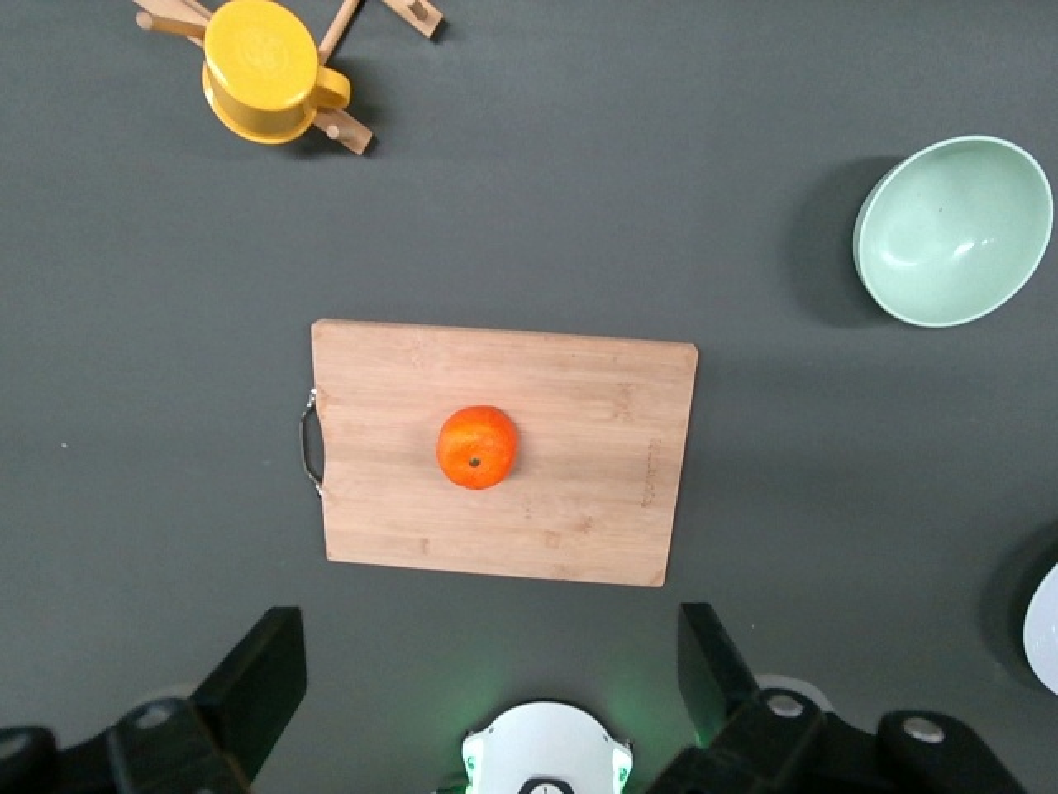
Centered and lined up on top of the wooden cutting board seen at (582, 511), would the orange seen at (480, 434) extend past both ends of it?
No.
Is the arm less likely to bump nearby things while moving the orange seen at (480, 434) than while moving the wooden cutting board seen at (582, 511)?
Yes.
